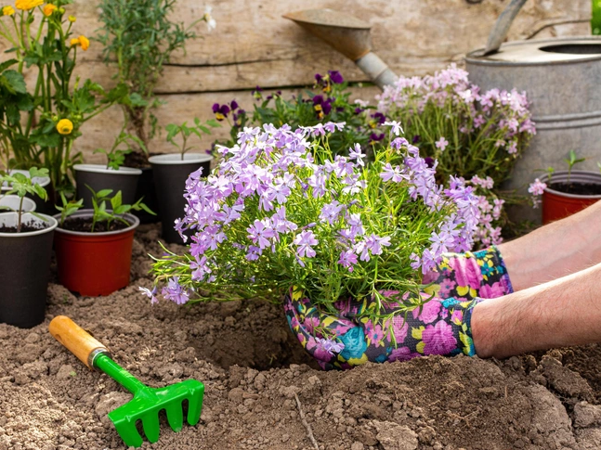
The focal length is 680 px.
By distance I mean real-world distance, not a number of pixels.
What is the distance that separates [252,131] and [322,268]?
36 cm

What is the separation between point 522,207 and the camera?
2793 mm

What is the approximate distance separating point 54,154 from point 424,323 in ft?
4.98

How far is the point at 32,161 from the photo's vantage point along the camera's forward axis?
2.41 metres

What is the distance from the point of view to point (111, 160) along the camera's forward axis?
96.7 inches

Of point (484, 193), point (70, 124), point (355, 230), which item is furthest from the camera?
point (484, 193)

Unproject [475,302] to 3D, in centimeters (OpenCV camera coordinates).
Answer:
(42, 19, 163)

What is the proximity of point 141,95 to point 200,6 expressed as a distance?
0.44m

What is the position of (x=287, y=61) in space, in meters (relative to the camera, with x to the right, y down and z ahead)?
(-0.06, -0.70, 2.94)

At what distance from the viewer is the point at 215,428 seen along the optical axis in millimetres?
1483

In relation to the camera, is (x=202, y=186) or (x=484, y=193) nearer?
(x=202, y=186)

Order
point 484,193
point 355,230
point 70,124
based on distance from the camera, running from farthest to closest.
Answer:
point 484,193 → point 70,124 → point 355,230

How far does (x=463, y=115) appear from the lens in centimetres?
269

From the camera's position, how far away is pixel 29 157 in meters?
2.38

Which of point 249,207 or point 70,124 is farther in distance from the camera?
point 70,124

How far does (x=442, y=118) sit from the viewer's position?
8.60 ft

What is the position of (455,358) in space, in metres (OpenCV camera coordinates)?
(0.35, 0.30, 1.55)

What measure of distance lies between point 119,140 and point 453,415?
5.14 ft

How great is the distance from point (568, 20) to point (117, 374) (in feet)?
8.87

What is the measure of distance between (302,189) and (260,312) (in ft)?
1.83

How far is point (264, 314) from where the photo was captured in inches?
78.8

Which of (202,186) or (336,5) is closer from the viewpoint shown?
(202,186)

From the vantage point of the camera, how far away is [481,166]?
2.69 meters
